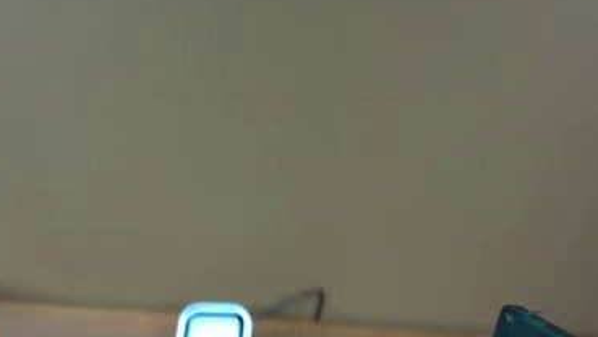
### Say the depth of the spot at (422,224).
62.4 centimetres

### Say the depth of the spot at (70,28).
51.7 centimetres

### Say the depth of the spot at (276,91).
54.0 centimetres

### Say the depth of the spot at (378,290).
68.9 centimetres

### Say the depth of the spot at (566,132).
54.0 centimetres

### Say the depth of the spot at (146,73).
54.0 centimetres

